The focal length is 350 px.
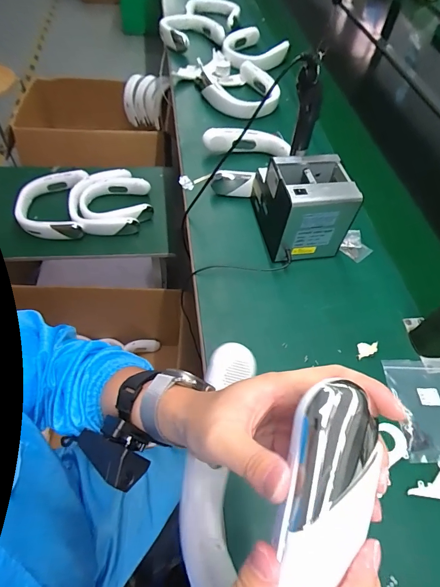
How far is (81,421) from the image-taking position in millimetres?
344

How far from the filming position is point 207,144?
2.708 ft

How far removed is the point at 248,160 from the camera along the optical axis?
867mm

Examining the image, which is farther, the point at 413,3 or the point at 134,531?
the point at 413,3

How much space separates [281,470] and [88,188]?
1062mm

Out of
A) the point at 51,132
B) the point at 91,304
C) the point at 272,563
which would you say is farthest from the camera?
the point at 51,132

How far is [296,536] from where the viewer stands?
189 millimetres

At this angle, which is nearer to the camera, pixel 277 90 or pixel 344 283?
pixel 344 283

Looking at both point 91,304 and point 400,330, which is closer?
point 400,330

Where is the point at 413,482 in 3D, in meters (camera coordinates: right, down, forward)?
(0.253, 0.248, 0.463)

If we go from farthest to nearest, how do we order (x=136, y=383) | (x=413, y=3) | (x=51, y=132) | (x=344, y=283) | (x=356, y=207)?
(x=413, y=3), (x=51, y=132), (x=344, y=283), (x=356, y=207), (x=136, y=383)

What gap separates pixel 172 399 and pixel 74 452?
39.9cm

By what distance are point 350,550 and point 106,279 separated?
4.089 ft

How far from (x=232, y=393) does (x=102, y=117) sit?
75.70 inches

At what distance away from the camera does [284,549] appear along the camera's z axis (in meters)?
0.191

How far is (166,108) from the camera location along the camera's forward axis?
1362 millimetres

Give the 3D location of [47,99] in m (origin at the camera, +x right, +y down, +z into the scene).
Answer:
(-0.838, -0.942, 1.716)

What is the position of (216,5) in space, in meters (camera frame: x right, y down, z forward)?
(-0.014, -1.085, 1.328)

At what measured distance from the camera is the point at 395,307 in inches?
25.40

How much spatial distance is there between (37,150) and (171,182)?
677mm

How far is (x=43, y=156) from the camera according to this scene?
59.11 inches

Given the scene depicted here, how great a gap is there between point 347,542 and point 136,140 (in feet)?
4.938

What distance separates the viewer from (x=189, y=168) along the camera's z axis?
2.892 ft
